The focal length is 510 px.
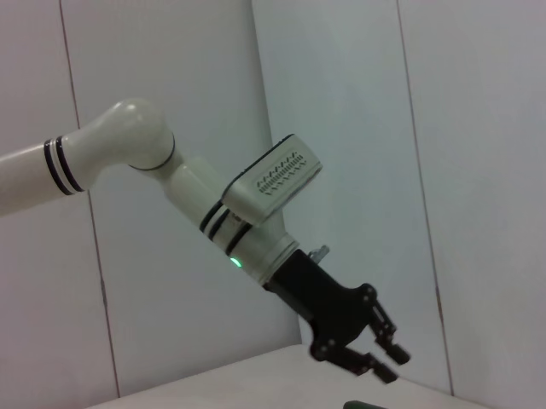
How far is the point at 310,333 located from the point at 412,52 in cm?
63.2

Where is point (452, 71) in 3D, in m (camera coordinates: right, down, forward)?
(0.217, -0.169, 0.649)

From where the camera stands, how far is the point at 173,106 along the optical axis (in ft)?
3.27

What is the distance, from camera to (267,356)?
1.07m

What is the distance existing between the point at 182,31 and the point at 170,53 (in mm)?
49

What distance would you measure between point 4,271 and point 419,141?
27.27 inches

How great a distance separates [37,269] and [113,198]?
6.82 inches

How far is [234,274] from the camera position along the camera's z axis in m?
1.06

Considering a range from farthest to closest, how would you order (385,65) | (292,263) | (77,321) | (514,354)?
1. (77,321)
2. (385,65)
3. (514,354)
4. (292,263)

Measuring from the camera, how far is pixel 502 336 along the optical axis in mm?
647

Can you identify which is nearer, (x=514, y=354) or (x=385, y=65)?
(x=514, y=354)

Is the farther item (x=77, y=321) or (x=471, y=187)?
(x=77, y=321)

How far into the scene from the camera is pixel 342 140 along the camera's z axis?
88.7cm

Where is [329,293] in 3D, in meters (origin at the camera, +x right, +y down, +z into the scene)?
(0.049, 0.085, 0.500)

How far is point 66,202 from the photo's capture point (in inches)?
35.74

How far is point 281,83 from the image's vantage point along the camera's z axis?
1034 mm

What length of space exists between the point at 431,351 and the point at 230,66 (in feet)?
2.15

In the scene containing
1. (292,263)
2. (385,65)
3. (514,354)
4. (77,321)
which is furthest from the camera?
(77,321)

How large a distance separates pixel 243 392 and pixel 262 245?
18.94 inches

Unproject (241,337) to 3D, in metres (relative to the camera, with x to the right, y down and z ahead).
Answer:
(-0.076, 0.274, 1.073)

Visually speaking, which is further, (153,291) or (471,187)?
(153,291)

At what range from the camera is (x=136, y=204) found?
965mm

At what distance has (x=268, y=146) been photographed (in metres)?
1.10
